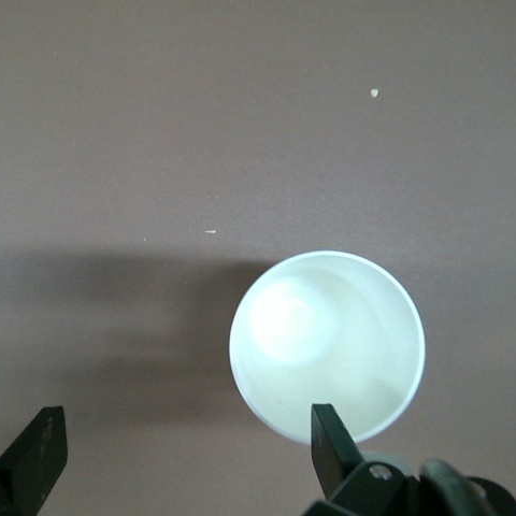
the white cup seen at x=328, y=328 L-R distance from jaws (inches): right by 2.9
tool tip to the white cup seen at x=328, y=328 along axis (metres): 0.070
